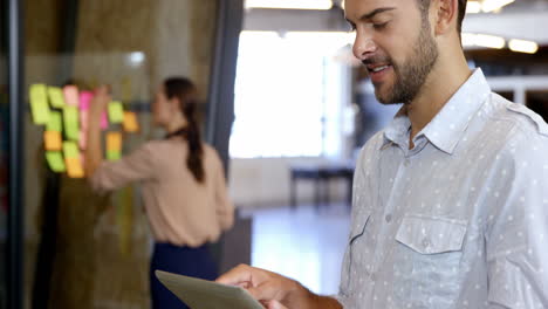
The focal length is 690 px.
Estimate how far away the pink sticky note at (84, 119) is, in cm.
431.2
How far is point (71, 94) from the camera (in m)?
4.34
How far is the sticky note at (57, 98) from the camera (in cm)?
423.8
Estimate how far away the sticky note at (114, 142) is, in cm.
450.4
